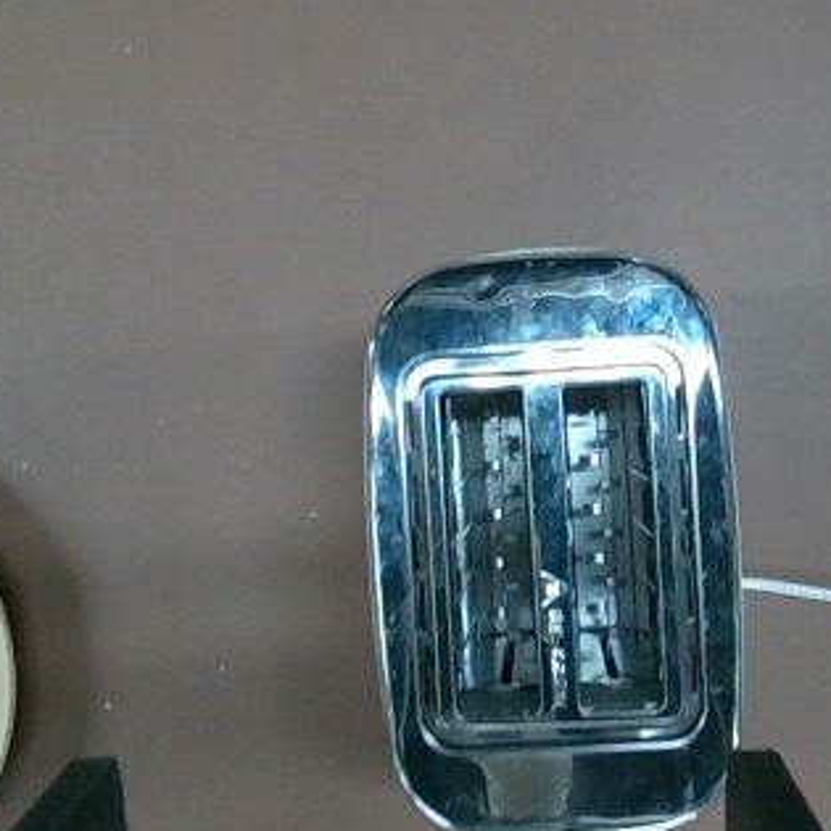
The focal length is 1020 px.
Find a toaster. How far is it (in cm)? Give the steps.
Position in the image: (555, 539)
Edges: (370, 557), (736, 537)
Span in pixels = √((736 − 370)² + (557 − 537)²) = 367 px
Physical span ≈ 15.4 cm
Depth = focal length × physical span ÷ span in pixels = 1020 × 15.4 ÷ 367 = 42.8 cm
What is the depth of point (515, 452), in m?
0.45
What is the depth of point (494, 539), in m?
0.45
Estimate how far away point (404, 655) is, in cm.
43.0
